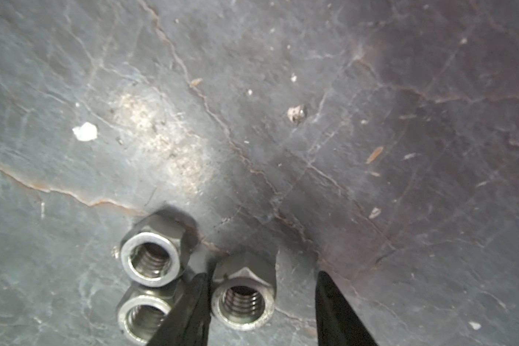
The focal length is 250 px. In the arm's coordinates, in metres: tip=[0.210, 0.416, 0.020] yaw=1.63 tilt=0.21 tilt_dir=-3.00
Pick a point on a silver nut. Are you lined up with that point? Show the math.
Silver nut: pixel (243, 276)
Spot straight below the gripper: (259, 291)
Gap right in the image ≈ -0.006 m
Gap up in the image ≈ 0.009 m
Image right, in the arm's axes = (cos(yaw), sin(yaw)) = (cos(1.63), sin(1.63)) = (-0.059, 0.998)
Image up, in the arm's axes = (-sin(yaw), cos(yaw)) = (-0.998, -0.059)
Move = gap right × image right + gap up × image up = -0.006 × (-0.059, 0.998) + 0.009 × (-0.998, -0.059) = (-0.009, -0.007) m
New position = tip + move = (0.210, 0.416) + (-0.009, -0.007) = (0.201, 0.409) m
Distance to move = √((-0.009)² + (-0.007)²) = 0.011 m
Lined up (within 0.02 m)? 0.011 < 0.02, so yes
